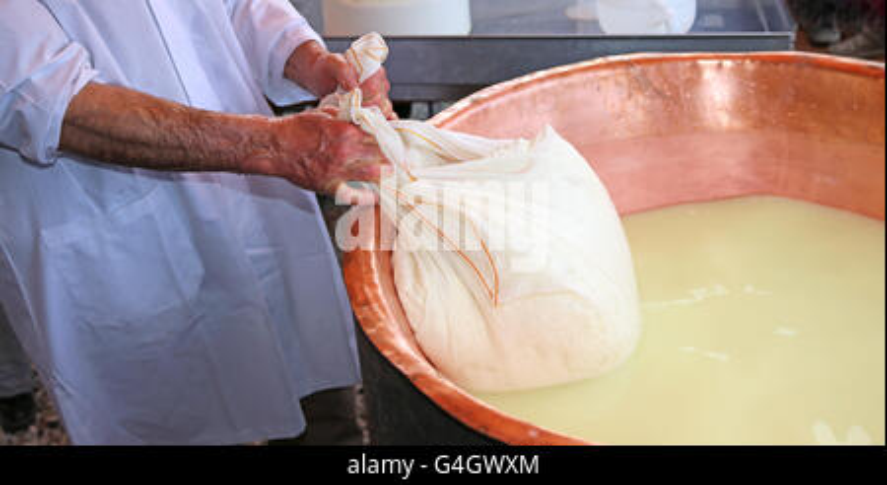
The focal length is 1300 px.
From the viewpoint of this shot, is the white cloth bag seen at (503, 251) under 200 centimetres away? Yep
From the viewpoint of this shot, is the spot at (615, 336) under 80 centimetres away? Nope
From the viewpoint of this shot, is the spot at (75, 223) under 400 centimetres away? Yep
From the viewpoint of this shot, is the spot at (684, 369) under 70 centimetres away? Nope
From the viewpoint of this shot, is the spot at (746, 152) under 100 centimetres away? Nope
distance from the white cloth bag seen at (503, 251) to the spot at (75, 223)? 65.5 centimetres
